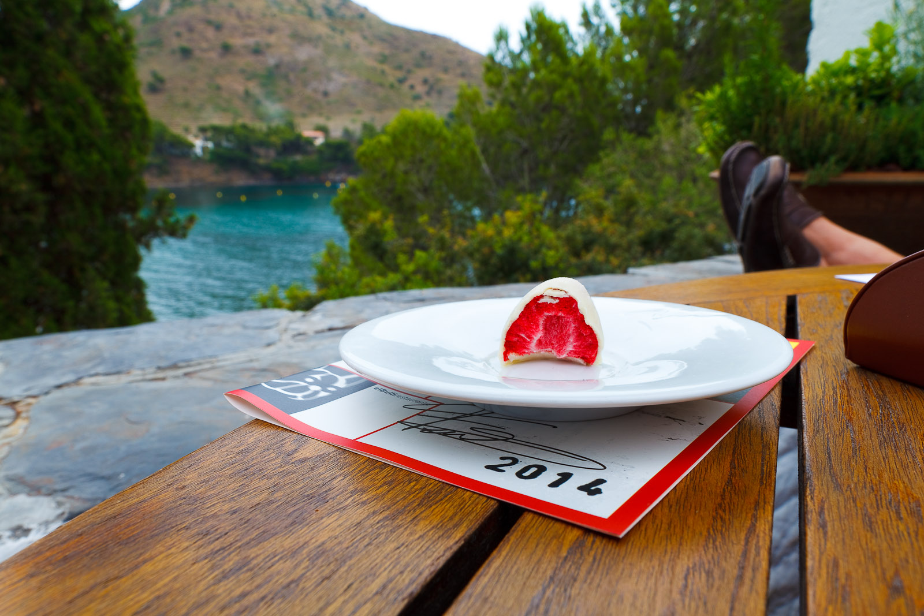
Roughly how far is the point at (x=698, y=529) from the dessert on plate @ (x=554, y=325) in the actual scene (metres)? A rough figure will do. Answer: 0.13
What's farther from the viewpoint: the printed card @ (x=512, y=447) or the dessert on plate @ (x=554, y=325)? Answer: dessert on plate
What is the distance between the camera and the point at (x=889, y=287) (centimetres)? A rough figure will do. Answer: 30
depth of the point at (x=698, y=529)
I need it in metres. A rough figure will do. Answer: 0.20
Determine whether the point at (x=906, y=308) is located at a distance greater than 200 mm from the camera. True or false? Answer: True
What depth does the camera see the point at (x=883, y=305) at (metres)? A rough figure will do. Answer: 0.30
